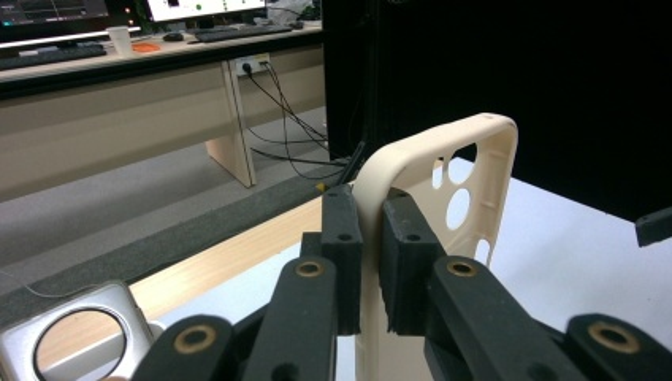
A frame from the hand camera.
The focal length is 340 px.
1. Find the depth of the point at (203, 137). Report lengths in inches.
Approx. 64.4in.
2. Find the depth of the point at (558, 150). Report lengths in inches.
Approx. 40.5in.
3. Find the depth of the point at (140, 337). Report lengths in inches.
Approx. 9.7in.
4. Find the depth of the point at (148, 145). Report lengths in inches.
Approx. 58.8in.
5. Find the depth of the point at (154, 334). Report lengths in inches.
Approx. 10.0in.
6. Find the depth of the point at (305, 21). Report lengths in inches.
Approx. 71.5in.
